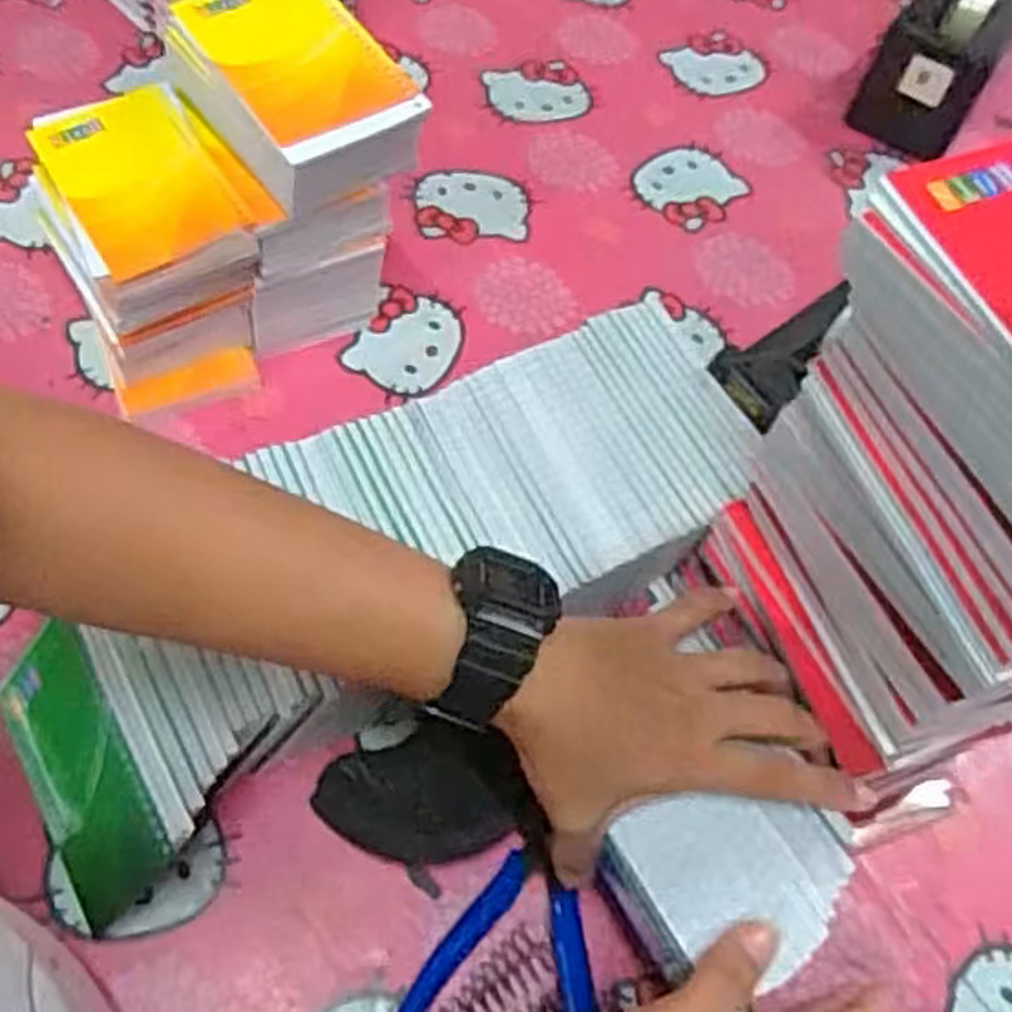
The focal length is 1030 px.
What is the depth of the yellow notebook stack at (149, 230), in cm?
59.0
